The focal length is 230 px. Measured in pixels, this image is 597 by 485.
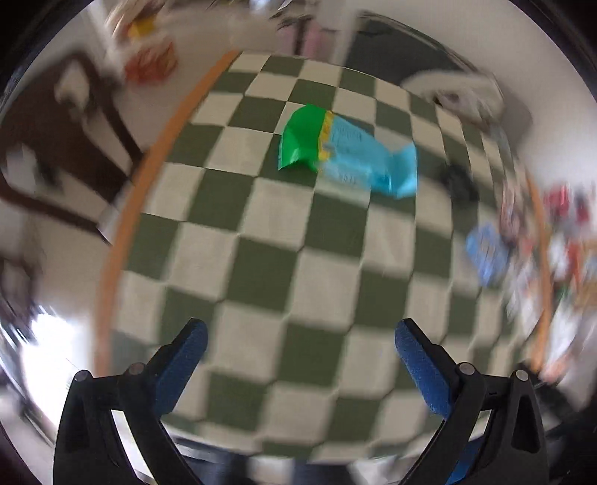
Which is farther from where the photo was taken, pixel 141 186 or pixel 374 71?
pixel 374 71

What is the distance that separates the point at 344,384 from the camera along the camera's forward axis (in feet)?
0.77

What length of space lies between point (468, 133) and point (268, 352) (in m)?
0.65

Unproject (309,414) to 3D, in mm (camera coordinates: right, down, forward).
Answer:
(12, 188, 219)

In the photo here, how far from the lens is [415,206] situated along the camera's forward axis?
30.8cm

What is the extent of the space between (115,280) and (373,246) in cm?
34.0

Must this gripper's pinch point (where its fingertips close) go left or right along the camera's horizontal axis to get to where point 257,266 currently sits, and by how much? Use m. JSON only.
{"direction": "left", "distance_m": 0.048}

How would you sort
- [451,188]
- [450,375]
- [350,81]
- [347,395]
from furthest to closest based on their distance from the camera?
[350,81]
[451,188]
[347,395]
[450,375]

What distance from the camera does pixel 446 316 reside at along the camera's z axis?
0.894ft

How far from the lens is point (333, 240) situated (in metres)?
0.28

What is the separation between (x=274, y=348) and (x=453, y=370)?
0.20 m

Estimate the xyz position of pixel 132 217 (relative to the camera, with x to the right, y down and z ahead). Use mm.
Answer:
(-226, -48, 243)

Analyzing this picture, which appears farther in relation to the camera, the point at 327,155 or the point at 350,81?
the point at 350,81

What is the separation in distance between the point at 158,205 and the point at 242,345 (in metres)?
0.21

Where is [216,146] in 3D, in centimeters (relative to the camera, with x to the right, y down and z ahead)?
(-12.0, -15.4, 28.6)

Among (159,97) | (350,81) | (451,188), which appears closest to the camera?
(451,188)

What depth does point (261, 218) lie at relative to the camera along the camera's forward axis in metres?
0.27

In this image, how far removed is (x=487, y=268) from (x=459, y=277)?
6.9cm

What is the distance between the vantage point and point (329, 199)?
0.944ft

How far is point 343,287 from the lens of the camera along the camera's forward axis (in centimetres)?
26.2

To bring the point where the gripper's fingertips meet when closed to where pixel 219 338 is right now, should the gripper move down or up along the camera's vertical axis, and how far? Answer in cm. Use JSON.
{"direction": "down", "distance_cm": 6.0}

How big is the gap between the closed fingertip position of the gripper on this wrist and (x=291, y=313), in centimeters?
12.1

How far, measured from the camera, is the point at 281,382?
225 millimetres

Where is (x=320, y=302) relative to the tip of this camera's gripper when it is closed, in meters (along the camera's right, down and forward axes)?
(0.024, 0.020, 0.124)

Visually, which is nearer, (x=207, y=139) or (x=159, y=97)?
(x=207, y=139)

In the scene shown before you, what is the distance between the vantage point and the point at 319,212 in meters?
0.28

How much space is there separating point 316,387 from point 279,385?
0.141 ft
